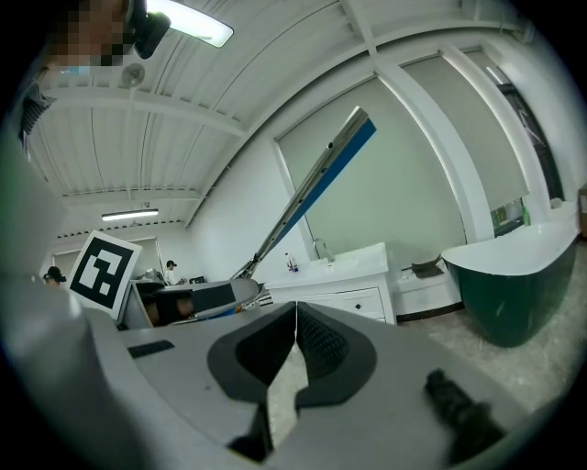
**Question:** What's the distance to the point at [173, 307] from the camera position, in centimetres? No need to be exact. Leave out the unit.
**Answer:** 9

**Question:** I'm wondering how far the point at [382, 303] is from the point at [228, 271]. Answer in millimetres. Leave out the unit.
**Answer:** 2790

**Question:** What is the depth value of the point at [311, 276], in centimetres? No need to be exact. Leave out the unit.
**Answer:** 100

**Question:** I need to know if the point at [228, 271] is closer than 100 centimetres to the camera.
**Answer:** No.

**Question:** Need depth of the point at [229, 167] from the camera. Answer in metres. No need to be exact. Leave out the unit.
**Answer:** 2.31

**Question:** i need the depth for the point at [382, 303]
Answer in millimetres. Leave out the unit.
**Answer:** 743

